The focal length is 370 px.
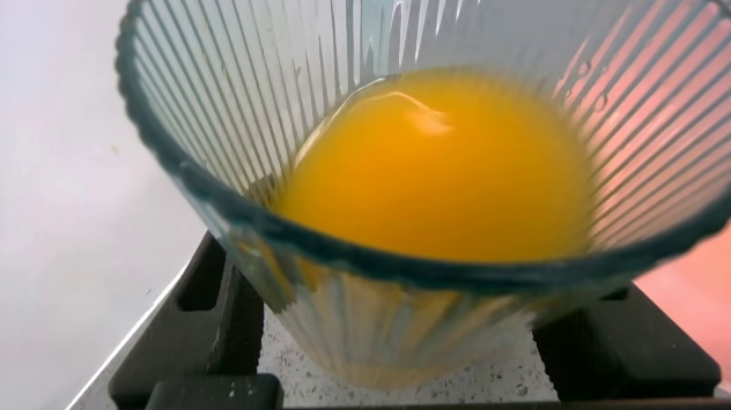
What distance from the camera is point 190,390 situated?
0.199ft

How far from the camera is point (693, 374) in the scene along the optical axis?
0.066m

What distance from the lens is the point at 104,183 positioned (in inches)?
11.42

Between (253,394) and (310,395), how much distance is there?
21.0 cm

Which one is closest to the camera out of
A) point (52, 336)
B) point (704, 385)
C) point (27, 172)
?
point (704, 385)

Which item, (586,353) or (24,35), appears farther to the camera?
(24,35)

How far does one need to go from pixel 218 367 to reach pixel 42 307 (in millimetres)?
342

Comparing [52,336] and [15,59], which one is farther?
[52,336]

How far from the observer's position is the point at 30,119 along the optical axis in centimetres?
24.6

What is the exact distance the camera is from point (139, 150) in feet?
0.964

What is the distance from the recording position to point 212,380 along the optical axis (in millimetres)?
62

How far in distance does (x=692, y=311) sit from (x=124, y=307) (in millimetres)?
418

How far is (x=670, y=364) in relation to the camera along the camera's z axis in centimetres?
6.8

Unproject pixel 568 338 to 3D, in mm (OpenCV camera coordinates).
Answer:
(42, 28, 78)

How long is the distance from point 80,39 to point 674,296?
0.374 meters

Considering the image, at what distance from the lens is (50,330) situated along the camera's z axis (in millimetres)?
315

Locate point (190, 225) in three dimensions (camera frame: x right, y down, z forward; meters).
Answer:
(-0.166, 0.020, 0.348)
